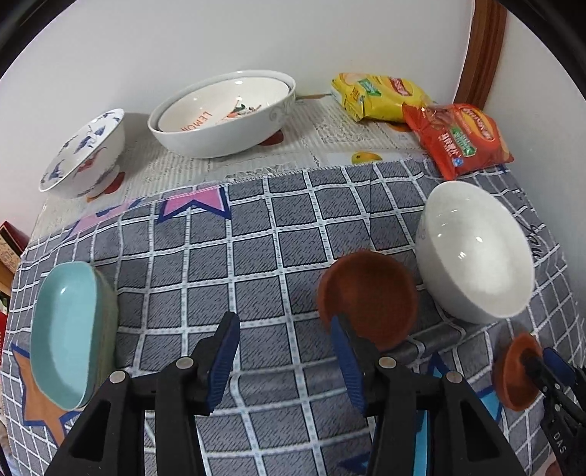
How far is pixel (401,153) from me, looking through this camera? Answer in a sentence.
Pixel (401,153) sits about 265 millimeters away.
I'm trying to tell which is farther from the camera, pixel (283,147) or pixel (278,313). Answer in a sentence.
I'd go with pixel (283,147).
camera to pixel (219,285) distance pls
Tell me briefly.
Close to 185 millimeters.
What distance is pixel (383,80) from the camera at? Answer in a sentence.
I'd estimate 301 millimeters.
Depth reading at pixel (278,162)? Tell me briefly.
251 millimeters from the camera.
